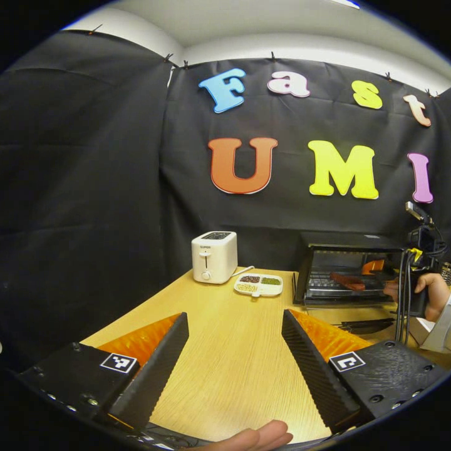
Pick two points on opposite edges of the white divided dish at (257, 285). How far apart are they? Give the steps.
Physical size: about 15.3 cm
Edges: (234, 283), (282, 288)
Apparent size = sqrt((282 - 234)^2 + (288 - 283)^2) = 48 px
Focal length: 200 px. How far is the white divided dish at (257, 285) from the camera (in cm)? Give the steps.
Distance from the camera = focal length * physical size / apparent size = 200 * 15.3 / 48 = 63.8 cm
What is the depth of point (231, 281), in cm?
65.4
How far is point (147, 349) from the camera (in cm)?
8.4
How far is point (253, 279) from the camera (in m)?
0.64
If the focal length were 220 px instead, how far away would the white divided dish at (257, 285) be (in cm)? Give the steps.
Distance from the camera = focal length * physical size / apparent size = 220 * 15.3 / 48 = 70.1 cm
